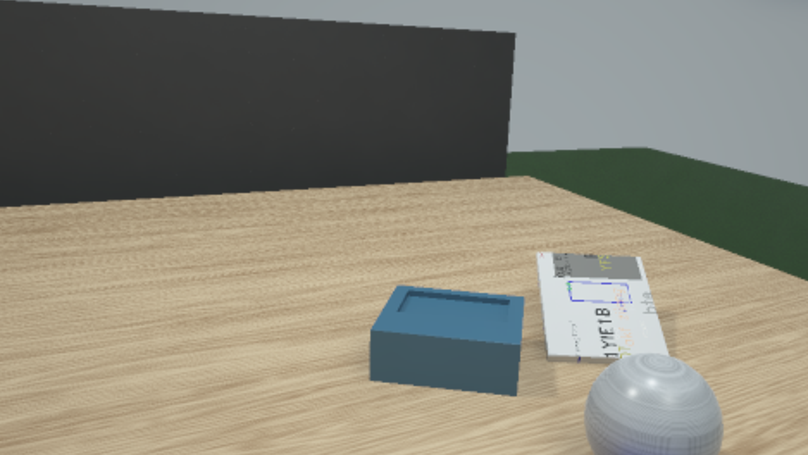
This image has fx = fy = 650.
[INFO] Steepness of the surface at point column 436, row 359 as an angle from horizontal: 90°
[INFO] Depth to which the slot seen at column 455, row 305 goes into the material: 0.4 cm
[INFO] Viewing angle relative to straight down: 73°
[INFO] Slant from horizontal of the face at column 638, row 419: 62°
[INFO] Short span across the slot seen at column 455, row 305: 3.3 cm
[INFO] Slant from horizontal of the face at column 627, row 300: 24°
